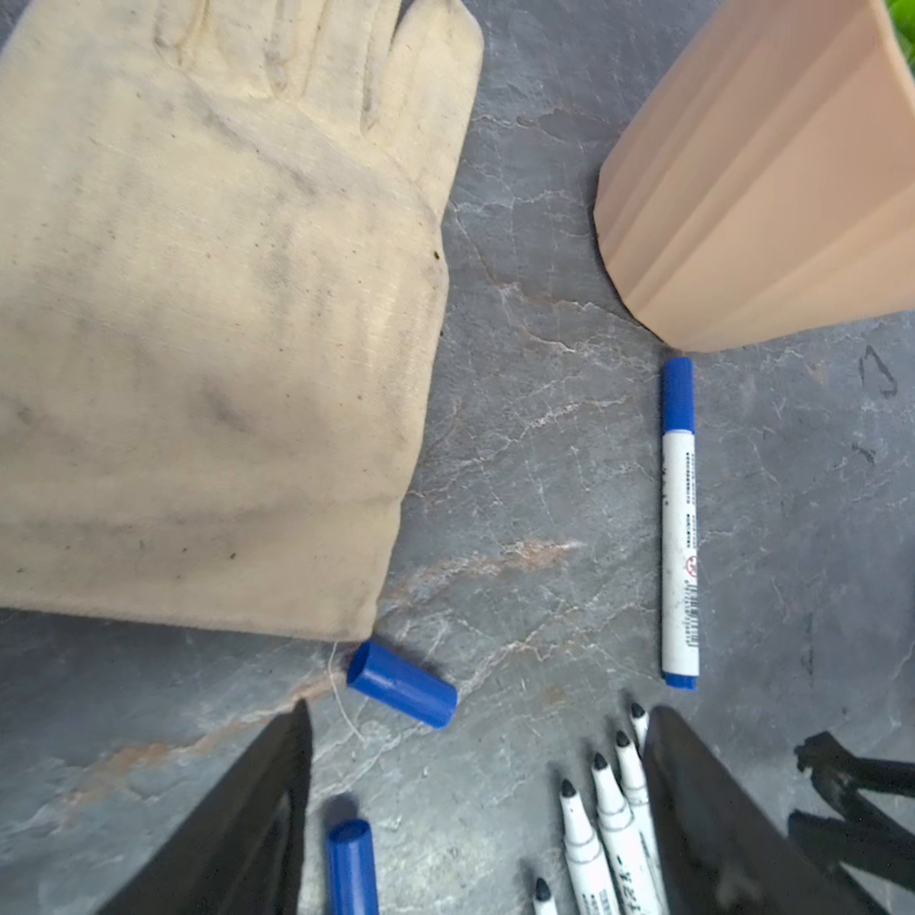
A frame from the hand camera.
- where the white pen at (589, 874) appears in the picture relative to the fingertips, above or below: below
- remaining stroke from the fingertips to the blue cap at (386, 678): 5 cm
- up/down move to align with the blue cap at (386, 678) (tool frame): 4 cm down
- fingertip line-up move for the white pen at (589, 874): 4 cm to the right, 11 cm down
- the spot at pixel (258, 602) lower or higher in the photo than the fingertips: higher
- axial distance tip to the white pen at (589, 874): 4 cm
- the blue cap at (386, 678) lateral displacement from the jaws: 2 cm to the left
